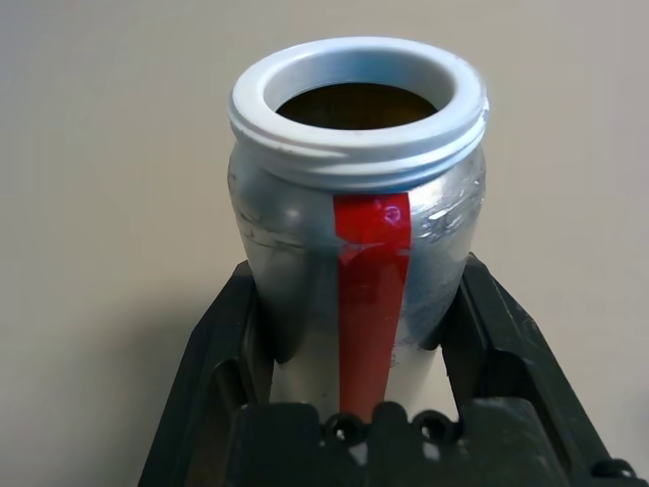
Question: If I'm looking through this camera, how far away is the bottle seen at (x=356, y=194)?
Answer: About 2.5 inches from the camera.

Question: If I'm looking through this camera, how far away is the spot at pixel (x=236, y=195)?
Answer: I'd say 2.9 inches.

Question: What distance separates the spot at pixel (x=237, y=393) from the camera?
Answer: Depth: 3.2 inches.

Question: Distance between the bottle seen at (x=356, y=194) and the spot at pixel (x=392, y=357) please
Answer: Roughly 1.7 inches in a straight line.

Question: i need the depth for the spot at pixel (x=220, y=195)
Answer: Looks like 7.4 inches.

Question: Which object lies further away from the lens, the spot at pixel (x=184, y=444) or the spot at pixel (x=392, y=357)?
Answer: The spot at pixel (x=392, y=357) is farther.

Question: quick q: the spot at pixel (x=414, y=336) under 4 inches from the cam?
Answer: yes

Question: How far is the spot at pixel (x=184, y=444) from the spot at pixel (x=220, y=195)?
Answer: 5.5 inches or so.

